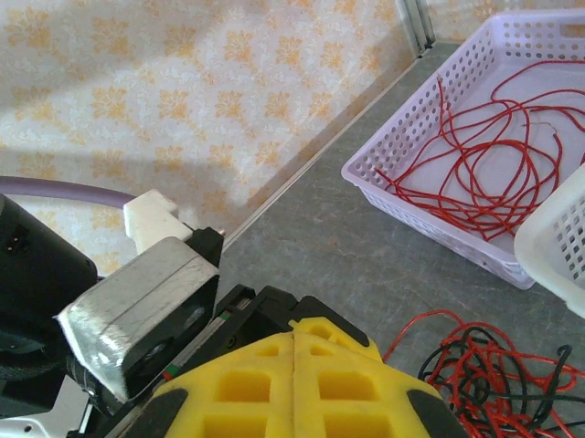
the grey table near (x=366, y=265) camera depth (centimeters) = 47.4
deeper object, the surface at (x=307, y=274) vs the surface at (x=276, y=75) = surface at (x=276, y=75)
estimated 3D distance, the grey table near (x=366, y=265) to the surface at (x=417, y=144) (centimeters) = 20.0
camera-nearest of the surface at (x=143, y=144) and the surface at (x=39, y=88) = surface at (x=39, y=88)
line length the surface at (x=143, y=144) to the surface at (x=276, y=75) (centimeters) = 26.0
lens-to-surface at (x=417, y=144) distance (centimeters) = 53.0
measured depth of the surface at (x=412, y=180) (centimeters) = 51.3
